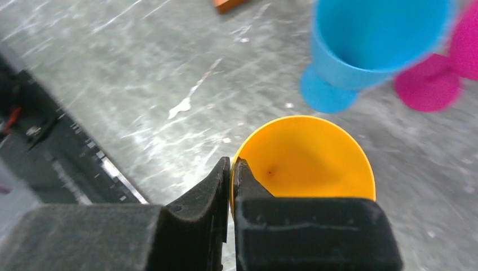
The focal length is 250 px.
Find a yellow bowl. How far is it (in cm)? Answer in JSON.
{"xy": [308, 161], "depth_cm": 17.6}
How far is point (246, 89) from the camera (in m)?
0.33
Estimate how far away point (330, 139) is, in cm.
14.7
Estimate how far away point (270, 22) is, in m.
0.34
